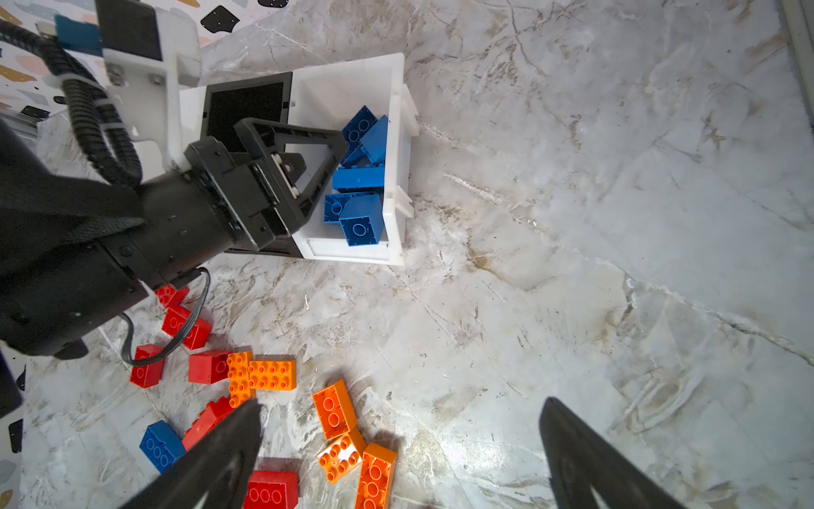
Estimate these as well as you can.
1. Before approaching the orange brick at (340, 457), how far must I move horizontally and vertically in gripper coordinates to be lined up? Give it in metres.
left 0.06 metres and down 0.23 metres
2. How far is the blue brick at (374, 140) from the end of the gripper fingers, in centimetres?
about 27 centimetres
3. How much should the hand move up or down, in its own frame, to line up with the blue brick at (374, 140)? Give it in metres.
up 0.05 metres
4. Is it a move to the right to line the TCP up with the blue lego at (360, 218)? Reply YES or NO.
NO
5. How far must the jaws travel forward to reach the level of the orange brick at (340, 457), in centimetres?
about 12 centimetres
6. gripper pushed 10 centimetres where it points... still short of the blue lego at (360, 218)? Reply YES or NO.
YES
